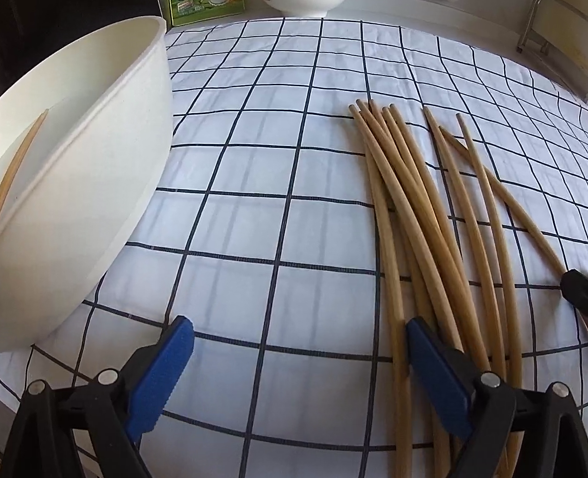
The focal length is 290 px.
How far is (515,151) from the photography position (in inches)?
6.84

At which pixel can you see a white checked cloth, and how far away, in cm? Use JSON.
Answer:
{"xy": [276, 163], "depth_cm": 16.4}

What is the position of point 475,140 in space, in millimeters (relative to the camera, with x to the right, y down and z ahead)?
(140, -77, 177)

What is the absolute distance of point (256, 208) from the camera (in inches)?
5.85

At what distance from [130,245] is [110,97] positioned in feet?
0.28

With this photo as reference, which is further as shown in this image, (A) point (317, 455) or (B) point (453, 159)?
(B) point (453, 159)

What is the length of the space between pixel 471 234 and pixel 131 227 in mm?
182

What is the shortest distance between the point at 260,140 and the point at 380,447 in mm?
181

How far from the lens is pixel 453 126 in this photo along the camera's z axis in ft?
0.61

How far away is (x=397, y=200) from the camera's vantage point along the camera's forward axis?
0.14 m

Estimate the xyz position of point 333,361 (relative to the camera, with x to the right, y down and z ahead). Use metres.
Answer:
(0.016, 0.051, 0.108)

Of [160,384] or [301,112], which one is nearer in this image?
[160,384]

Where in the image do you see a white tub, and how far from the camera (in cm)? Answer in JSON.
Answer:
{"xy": [91, 163], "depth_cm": 8.4}

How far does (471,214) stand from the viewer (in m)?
0.14

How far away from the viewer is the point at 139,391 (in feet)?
0.21

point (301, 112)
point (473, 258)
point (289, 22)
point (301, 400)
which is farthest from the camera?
point (289, 22)

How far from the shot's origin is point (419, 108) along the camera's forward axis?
194mm

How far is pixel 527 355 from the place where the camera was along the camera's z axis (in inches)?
3.94

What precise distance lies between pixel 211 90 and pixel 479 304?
250mm
